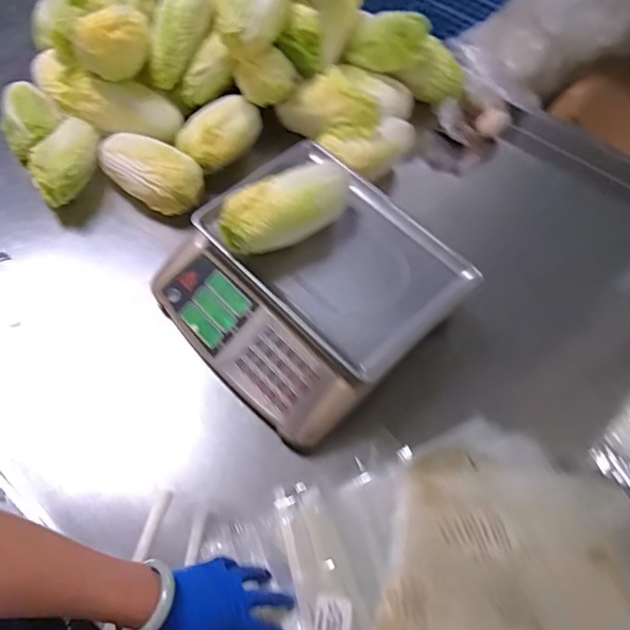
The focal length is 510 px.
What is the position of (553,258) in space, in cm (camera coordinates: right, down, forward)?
(44.9, -10.6, 104.0)

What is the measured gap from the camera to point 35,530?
1.248ft

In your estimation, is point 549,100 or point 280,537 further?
point 549,100

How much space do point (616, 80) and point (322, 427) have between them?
1.381 metres

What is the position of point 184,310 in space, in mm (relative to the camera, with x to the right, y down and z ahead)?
(-177, -6, 667)

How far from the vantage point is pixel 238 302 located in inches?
25.77

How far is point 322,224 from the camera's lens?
66.4 cm

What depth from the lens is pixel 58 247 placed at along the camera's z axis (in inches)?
29.19

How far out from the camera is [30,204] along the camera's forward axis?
77.9cm

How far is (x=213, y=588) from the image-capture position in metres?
0.495

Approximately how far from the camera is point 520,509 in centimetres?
59.3

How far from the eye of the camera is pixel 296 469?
2.019ft

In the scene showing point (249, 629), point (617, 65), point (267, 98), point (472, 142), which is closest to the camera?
point (249, 629)

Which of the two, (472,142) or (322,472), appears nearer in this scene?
(322,472)

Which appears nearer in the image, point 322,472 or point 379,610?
point 379,610

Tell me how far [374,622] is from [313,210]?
46.8 centimetres

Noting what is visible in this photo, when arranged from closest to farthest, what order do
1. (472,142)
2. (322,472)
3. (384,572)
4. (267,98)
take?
(384,572) < (322,472) < (267,98) < (472,142)

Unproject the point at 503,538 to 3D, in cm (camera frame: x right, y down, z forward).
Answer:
(21.0, 25.4, 59.5)

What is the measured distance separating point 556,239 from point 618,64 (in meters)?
0.756

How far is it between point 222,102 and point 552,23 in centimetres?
101.2

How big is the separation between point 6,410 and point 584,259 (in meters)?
1.014

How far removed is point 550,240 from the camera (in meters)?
1.023

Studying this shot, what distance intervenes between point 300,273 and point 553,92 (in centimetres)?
121.0
